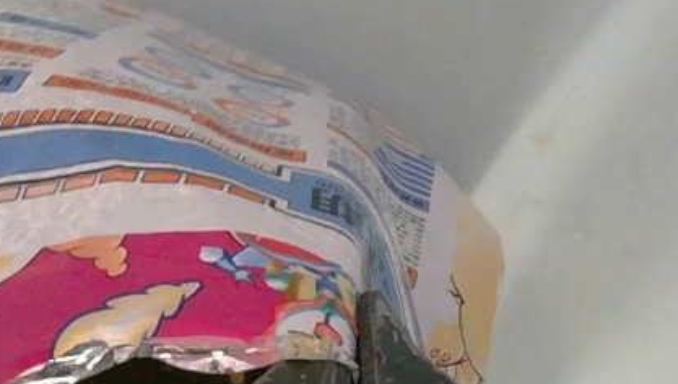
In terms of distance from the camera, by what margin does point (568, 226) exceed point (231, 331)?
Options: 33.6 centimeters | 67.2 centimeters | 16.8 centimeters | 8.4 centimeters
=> 33.6 centimeters
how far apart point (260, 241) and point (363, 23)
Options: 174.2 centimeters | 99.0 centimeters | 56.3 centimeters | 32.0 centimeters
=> 32.0 centimeters
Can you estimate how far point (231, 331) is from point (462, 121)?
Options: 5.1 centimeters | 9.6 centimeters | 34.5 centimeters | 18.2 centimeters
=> 34.5 centimeters
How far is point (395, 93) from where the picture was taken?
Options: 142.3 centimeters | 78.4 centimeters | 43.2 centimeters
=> 43.2 centimeters
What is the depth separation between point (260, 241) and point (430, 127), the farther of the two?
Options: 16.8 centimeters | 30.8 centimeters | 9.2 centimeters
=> 30.8 centimeters
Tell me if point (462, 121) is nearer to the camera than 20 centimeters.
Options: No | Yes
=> No
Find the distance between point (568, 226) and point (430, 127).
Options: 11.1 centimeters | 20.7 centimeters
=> 11.1 centimeters
